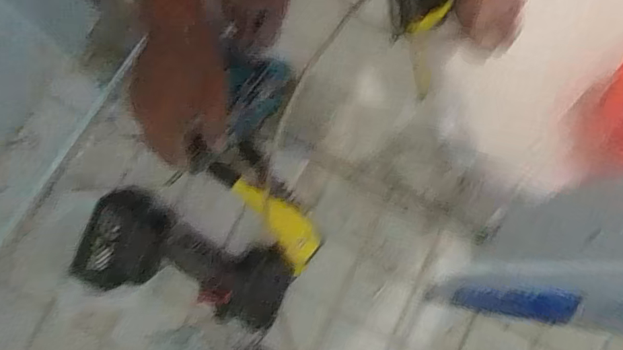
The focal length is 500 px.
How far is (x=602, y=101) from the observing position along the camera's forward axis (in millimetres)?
696

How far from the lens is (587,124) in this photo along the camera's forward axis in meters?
0.703

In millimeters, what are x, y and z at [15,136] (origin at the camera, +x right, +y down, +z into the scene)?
(-412, -53, 678)

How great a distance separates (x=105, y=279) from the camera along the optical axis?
572 mm

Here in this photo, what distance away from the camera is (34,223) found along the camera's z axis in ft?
2.103

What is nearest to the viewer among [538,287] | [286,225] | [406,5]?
[538,287]

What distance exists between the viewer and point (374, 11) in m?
0.755

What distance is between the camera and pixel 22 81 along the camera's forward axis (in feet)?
2.150

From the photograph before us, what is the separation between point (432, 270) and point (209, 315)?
29.8cm

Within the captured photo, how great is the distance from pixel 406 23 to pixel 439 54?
0.218 feet

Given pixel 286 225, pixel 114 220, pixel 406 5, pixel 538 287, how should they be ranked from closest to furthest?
1. pixel 538 287
2. pixel 114 220
3. pixel 286 225
4. pixel 406 5

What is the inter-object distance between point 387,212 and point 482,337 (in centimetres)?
20.0

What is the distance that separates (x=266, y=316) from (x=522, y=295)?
30.5 centimetres

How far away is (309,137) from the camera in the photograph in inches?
26.13

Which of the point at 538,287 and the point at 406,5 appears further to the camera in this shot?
the point at 406,5

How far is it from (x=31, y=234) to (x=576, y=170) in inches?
28.59

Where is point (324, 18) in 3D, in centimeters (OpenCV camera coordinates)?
(2.0, -24.1, 76.6)

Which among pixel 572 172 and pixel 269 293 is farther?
pixel 572 172

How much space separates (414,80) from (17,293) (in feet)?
2.020

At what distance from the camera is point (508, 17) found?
73.7cm

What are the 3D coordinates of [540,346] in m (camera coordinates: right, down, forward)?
(0.294, 0.220, 0.656)

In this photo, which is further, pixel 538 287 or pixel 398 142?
pixel 398 142

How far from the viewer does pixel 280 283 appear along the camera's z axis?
62.4 centimetres
